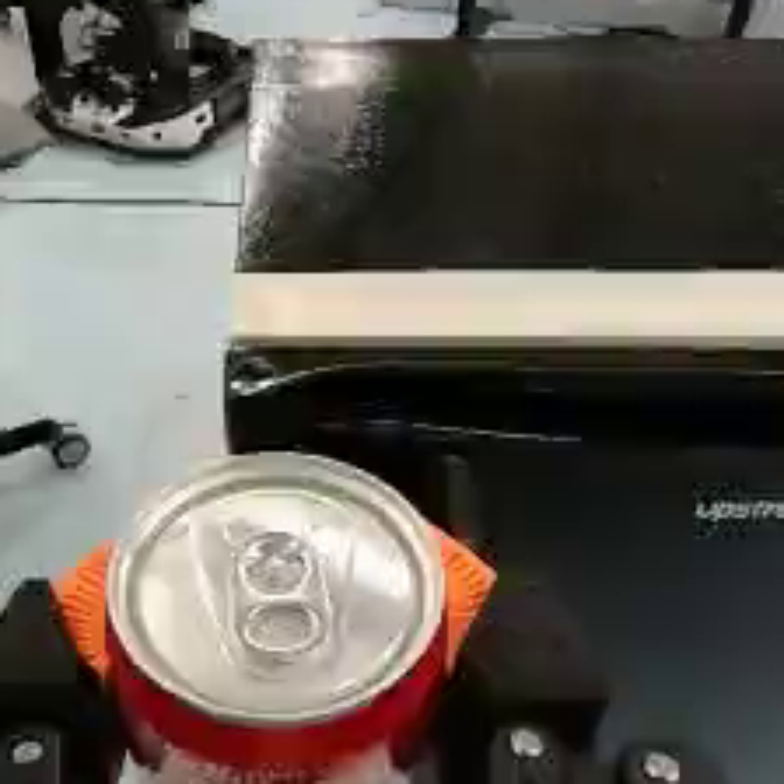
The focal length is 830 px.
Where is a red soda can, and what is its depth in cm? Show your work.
Pixel: (281, 582)
Edges: (132, 722), (426, 711)
Apparent size = sqrt((426 - 132)^2 + (722 - 711)^2) = 294 px
Actual size: about 4.6 cm
Depth = focal length * actual size / apparent size = 830 * 4.6 / 294 = 13.0 cm
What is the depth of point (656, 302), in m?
0.36
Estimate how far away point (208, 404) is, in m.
1.53
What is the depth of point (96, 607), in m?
0.15
